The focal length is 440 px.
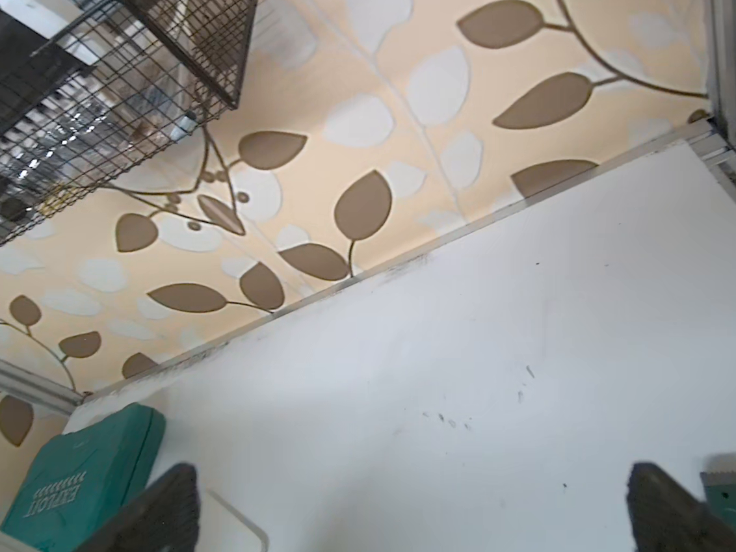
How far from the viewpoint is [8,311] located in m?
0.765

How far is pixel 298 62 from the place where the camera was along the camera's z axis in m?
0.447

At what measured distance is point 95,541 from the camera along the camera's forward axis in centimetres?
8.1

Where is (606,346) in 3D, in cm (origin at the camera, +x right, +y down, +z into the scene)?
(21.8, 5.9, 38.3)

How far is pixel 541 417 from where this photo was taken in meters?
0.387

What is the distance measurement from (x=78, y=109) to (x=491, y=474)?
0.418 meters

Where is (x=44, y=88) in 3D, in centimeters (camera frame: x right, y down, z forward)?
(-21.2, -11.7, 30.2)

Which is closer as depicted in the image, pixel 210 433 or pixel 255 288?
pixel 210 433

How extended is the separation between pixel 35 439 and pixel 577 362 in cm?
99.2

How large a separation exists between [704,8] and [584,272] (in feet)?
0.854

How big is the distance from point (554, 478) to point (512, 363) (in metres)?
0.104

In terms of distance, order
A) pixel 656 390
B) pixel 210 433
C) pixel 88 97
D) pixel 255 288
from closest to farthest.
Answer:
pixel 88 97
pixel 656 390
pixel 210 433
pixel 255 288

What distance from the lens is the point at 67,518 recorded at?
0.636 metres

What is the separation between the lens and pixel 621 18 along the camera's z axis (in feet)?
1.300

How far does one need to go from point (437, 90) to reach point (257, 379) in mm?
447

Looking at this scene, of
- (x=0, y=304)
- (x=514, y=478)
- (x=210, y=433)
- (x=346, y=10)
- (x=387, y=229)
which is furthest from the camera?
(x=0, y=304)

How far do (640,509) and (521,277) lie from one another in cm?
40.3

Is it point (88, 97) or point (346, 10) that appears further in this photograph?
point (346, 10)

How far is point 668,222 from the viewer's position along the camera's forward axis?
0.408 meters

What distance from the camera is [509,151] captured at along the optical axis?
509 mm

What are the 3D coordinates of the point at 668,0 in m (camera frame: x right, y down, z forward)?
(0.292, -0.249, 0.379)

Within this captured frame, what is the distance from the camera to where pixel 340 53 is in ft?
1.435

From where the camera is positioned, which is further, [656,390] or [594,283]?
[594,283]
